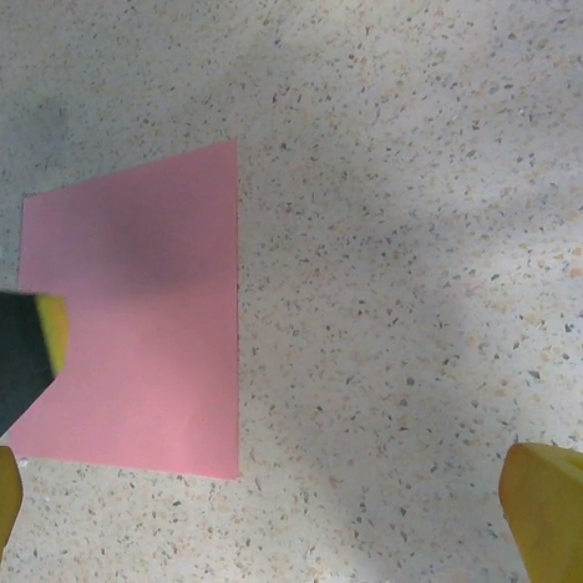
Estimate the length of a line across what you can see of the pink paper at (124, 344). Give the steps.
True size ≈ 19.2 cm
Edges: (124, 172), (124, 466)
Size in the image = 466 − 172 = 294 px
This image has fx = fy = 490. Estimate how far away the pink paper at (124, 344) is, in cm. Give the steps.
Distance from the camera = focal length × true size ÷ size in the image = 490 × 19.2 ÷ 294 = 32.0 cm
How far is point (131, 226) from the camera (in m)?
0.324
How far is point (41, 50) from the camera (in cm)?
40.6
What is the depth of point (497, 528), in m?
0.198
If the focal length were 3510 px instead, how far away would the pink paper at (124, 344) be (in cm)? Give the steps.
Distance from the camera = focal length × true size ÷ size in the image = 3510 × 19.2 ÷ 294 = 229.2 cm
